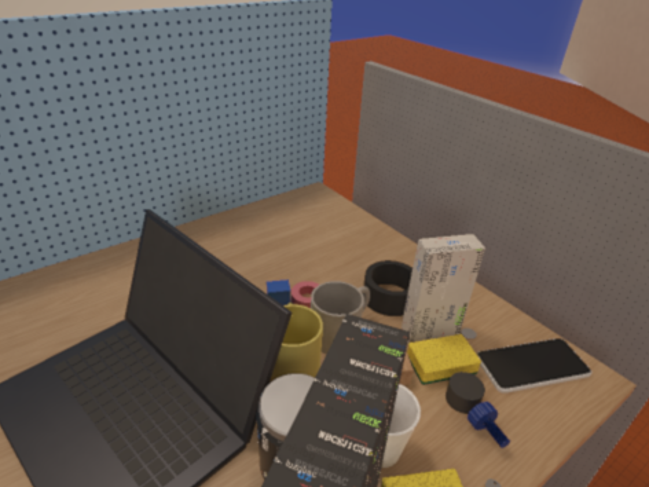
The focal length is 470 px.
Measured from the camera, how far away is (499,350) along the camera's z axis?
0.74 meters

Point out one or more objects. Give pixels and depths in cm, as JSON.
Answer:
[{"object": "box", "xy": [442, 286], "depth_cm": 69.7}, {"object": "laptop", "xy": [145, 398], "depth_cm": 62.8}, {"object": "phone", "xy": [532, 365], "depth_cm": 71.8}]

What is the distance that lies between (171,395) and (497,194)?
71.8 centimetres

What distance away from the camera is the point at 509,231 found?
3.169 feet

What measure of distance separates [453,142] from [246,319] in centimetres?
65.1

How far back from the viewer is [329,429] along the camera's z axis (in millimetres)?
320

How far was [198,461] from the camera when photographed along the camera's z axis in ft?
1.83

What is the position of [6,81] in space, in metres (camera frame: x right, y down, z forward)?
(-0.480, -0.243, 0.701)

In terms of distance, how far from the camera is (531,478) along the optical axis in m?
0.58

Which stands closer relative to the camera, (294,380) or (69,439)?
(294,380)

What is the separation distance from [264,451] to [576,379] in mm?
486

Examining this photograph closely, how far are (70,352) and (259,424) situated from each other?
358mm

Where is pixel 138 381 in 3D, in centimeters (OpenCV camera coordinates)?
(-26.2, 19.5, 65.1)

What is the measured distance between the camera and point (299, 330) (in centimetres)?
67.5

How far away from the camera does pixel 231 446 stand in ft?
1.90

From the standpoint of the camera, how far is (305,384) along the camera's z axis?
1.739 feet
